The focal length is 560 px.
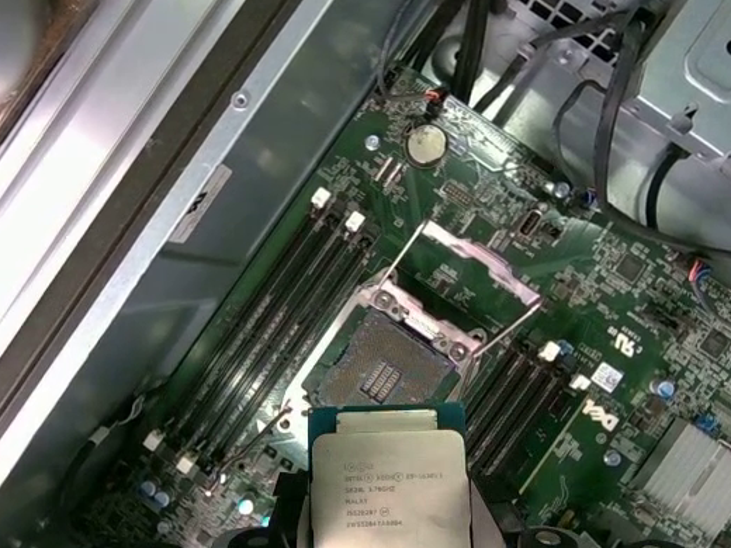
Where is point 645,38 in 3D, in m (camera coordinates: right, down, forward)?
(0.111, -0.094, 0.221)

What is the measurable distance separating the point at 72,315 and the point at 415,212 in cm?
18.5

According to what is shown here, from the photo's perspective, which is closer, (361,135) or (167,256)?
(167,256)

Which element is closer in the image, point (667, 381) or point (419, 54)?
point (667, 381)

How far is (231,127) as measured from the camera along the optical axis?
0.469 ft

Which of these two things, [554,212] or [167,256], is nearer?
[167,256]

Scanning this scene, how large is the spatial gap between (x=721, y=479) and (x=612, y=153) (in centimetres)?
17.6

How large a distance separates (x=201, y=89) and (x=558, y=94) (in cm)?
22.5

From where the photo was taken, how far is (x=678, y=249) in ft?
0.936

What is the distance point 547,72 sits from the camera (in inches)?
11.99

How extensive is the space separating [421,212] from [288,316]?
0.286 feet

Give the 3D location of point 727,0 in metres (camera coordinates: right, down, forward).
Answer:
(0.134, -0.101, 0.206)

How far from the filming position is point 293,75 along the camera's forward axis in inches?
6.92

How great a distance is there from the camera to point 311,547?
0.457ft

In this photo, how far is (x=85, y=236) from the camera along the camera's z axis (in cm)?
14.2

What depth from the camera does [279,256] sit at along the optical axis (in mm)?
288

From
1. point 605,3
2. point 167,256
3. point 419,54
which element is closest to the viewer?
point 167,256

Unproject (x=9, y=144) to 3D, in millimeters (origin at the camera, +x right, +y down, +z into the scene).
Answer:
(-204, -75, 313)

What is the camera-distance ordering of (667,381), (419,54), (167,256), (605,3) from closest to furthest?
1. (167,256)
2. (605,3)
3. (667,381)
4. (419,54)

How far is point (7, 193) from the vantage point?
31.3cm

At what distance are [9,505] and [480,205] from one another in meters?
0.241

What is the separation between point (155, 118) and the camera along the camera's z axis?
310mm
